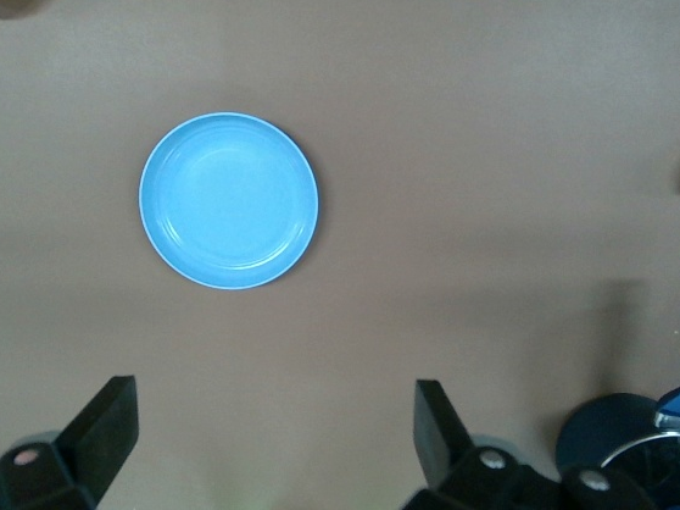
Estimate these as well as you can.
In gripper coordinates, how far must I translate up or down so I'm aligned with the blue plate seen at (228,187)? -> 5.2 cm up.
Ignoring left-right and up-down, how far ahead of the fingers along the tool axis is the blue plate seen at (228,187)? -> About 38.7 cm.
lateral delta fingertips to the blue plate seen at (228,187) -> 8.1 cm to the left.
